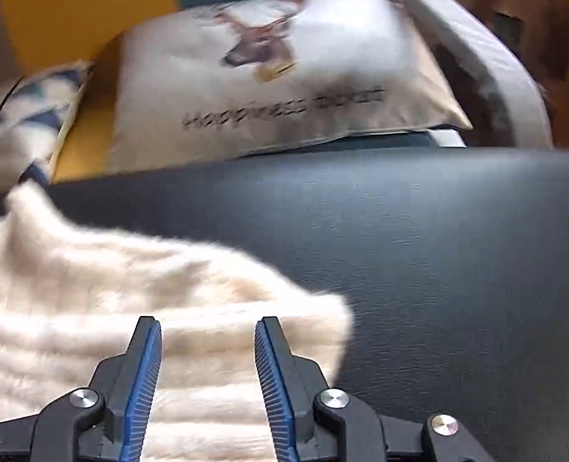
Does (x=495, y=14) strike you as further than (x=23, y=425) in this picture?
Yes

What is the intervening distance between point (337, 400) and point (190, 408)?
9.0 centimetres

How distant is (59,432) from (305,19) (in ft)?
1.882

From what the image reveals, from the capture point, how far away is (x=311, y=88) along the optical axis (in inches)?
19.14

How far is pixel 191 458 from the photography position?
0.132 metres

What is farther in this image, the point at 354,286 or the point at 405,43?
the point at 405,43

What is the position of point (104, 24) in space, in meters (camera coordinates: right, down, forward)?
(-0.334, -0.414, 0.600)

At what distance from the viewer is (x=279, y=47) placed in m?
0.488

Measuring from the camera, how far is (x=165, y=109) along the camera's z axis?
0.491 m

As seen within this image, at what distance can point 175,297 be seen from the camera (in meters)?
0.179

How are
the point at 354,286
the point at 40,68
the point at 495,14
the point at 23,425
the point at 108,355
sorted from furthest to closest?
the point at 495,14 → the point at 40,68 → the point at 354,286 → the point at 108,355 → the point at 23,425

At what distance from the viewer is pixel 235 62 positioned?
0.488 metres

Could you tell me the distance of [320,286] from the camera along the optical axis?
0.202 metres

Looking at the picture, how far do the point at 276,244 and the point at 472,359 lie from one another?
129 mm

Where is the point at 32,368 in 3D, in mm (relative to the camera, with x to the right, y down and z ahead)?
(-129, 75, 157)

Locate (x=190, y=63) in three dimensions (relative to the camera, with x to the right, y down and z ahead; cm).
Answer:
(-12.7, -24.4, 49.5)

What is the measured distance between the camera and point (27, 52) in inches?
23.75

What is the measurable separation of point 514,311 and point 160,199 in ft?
0.771

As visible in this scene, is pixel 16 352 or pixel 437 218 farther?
pixel 437 218

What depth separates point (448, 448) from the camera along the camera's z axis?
2.53 inches

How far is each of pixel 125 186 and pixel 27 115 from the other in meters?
0.438

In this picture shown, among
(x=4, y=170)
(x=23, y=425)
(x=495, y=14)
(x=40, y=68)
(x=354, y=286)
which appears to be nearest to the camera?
(x=23, y=425)

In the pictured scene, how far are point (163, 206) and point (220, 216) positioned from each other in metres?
0.041
